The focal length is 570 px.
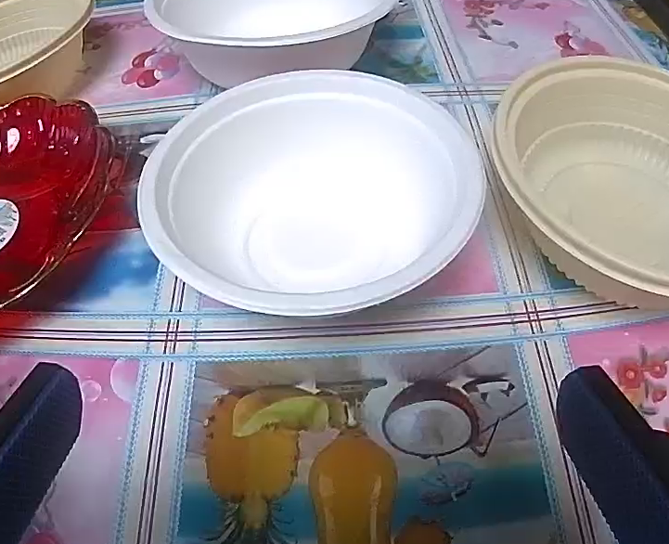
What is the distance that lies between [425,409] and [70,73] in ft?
0.973

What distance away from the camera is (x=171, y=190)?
0.220 metres

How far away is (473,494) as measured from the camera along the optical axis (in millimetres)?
179

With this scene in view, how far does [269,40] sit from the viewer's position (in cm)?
25.4

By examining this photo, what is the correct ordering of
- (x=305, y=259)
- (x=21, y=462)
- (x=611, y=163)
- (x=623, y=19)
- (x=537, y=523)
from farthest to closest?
(x=623, y=19)
(x=611, y=163)
(x=305, y=259)
(x=537, y=523)
(x=21, y=462)

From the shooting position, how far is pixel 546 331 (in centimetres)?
21.7

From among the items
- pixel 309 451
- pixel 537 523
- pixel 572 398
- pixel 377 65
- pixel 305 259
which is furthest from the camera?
pixel 377 65

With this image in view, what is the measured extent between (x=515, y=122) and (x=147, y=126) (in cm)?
20.0

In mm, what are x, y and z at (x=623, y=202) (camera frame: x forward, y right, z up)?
(256, 143, 31)

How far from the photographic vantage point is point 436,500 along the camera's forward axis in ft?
0.584

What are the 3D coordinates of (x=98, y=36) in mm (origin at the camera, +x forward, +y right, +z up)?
(376, -178, 173)

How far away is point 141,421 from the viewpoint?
0.199 meters

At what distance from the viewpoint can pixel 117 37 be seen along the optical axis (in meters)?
0.374

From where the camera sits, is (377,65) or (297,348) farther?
(377,65)

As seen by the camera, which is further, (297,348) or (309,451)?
(297,348)

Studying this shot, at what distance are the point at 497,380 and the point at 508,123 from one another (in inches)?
4.18

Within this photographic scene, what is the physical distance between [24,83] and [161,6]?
0.312ft

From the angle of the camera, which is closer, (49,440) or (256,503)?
(49,440)

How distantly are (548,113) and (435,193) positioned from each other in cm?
8.3

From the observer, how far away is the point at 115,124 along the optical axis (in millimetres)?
307

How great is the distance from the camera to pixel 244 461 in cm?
19.0

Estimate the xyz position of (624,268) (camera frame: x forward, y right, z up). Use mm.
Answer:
(177, 98, -1)

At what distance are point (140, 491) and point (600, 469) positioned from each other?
0.498 feet
